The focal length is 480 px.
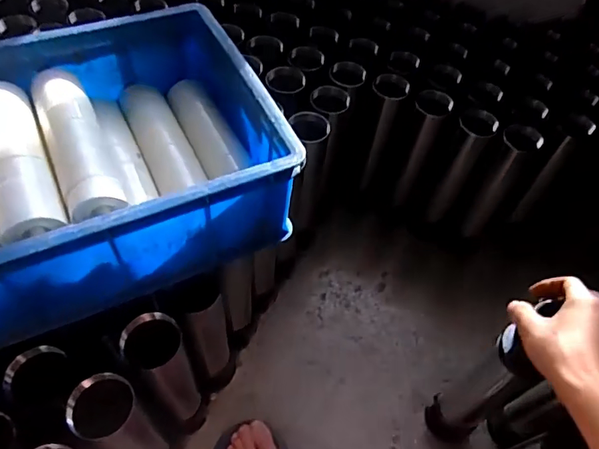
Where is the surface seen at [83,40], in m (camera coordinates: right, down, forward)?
(-0.258, -0.219, 0.577)

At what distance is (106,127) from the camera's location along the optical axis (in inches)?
23.70

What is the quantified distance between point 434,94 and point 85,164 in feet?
1.78

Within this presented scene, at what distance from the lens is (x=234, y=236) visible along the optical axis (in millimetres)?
547

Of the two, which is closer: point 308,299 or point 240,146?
point 240,146

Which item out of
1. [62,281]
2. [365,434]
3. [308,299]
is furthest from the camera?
[308,299]

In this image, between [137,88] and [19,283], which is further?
[137,88]

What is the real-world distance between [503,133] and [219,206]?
0.49 metres

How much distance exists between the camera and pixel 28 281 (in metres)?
0.44

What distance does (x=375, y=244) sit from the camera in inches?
38.61

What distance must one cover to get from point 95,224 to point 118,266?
0.08 meters

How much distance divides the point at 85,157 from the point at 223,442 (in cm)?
46.1

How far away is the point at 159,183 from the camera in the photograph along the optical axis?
0.58 meters

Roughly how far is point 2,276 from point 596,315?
52.2 cm

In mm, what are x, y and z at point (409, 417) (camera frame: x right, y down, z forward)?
(179, 314, 776)

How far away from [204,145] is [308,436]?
46.9 cm

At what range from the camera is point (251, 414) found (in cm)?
76.0

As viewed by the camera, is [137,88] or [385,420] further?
[385,420]

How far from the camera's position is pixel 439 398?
0.74 m

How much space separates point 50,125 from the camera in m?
0.55

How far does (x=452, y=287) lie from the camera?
91.7 cm

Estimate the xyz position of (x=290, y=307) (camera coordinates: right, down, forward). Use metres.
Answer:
(-0.017, 0.150, 0.872)

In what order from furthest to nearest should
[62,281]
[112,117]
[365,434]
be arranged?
[365,434], [112,117], [62,281]
